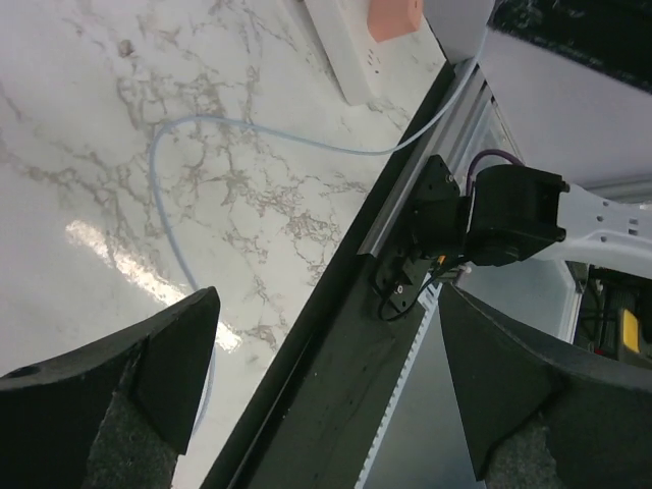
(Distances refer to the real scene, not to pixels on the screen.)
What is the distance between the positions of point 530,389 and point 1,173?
0.869 feet

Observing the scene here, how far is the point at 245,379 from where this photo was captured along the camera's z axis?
0.307 meters

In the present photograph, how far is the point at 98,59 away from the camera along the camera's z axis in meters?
0.248

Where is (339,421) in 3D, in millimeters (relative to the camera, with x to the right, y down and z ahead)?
(7, 161, 366)

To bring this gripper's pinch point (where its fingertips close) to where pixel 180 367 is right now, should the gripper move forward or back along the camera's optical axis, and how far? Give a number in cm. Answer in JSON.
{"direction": "back", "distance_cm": 3.8}

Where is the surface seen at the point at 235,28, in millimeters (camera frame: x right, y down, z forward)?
(-77, -174, 317)

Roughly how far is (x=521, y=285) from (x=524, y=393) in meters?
0.645

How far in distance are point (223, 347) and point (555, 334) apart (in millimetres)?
704

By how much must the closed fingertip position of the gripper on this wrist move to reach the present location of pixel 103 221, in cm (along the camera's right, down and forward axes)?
(-14.0, -3.4, 9.6)

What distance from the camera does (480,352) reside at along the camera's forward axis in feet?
0.352

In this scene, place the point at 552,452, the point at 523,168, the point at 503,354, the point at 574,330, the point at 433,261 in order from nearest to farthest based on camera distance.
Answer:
the point at 552,452 → the point at 503,354 → the point at 523,168 → the point at 433,261 → the point at 574,330

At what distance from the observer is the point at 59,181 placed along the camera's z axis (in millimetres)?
231

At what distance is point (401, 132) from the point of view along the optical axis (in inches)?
18.16

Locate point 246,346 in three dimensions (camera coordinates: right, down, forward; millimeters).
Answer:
(-67, 78, 310)

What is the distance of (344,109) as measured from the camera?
1.306ft

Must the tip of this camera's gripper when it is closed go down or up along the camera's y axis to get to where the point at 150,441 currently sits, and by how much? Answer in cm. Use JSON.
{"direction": "down", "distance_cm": 2.8}

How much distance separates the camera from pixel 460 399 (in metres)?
0.123

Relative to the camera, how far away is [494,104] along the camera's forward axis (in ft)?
2.059

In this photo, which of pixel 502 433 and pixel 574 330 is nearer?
pixel 502 433

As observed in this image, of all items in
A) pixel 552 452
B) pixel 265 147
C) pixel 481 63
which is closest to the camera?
pixel 552 452

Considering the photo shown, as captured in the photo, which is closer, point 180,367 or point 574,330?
point 180,367

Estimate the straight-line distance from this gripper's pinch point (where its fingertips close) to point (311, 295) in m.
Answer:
0.213

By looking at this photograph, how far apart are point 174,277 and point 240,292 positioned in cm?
5.3

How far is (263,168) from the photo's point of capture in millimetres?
328

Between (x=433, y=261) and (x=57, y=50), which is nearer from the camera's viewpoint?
(x=57, y=50)

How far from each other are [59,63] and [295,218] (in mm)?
193

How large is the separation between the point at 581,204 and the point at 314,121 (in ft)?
0.823
